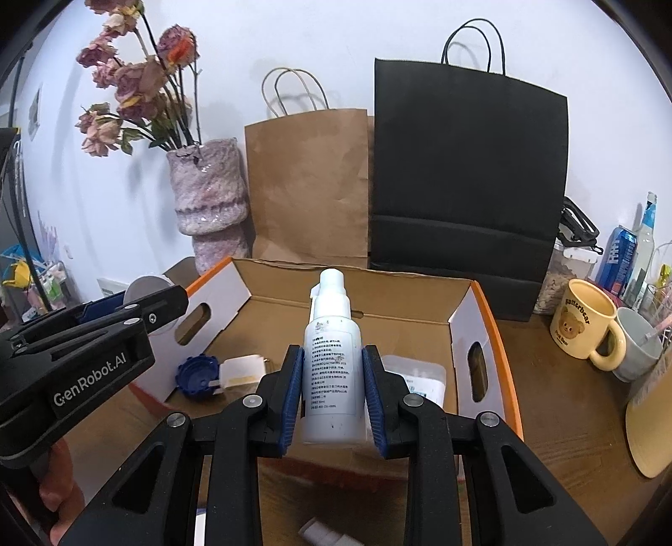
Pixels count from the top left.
Is the distance from the camera to the white spray bottle near (334, 361) greater than the distance to the blue cap near (198, 376)? Yes or no?

No.

Is the distance from the camera to point (193, 118) greater than the distance to point (527, 266)? Yes or no?

Yes.

Is the distance from the camera to point (391, 407) greater than the distance to the cream plug near (244, 370)? Yes or no?

No.

Is the distance from the camera to point (280, 485) greater than the distance to point (253, 286)? Yes or no?

No.

